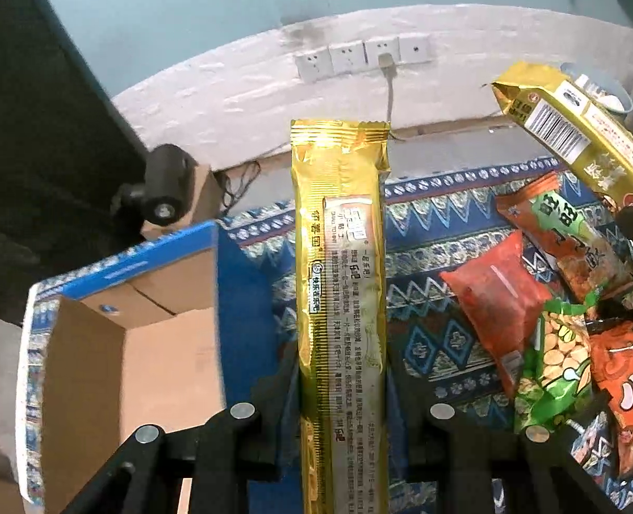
Along the camera's viewing axis, how much farther is the surface at (381, 96) than the surface at (527, 357) in centimeters? A rough figure will do. Format: JSON
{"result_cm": 58}
For the surface at (180, 169) and the surface at (552, 72), how much farther from the camera is the first in centimeters? A rough figure will do. Format: JSON
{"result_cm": 69}
The surface at (318, 206) is how far from the camera in centimeters? A rough figure will do. Format: JSON
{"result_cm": 12}
please estimate depth for the surface at (359, 139)
In centimeters, please. A rough figure will do. Format: JSON
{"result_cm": 12}
Say the depth of the surface at (535, 320). In centimeters, please. A rough figure will do. Format: JSON
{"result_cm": 22}
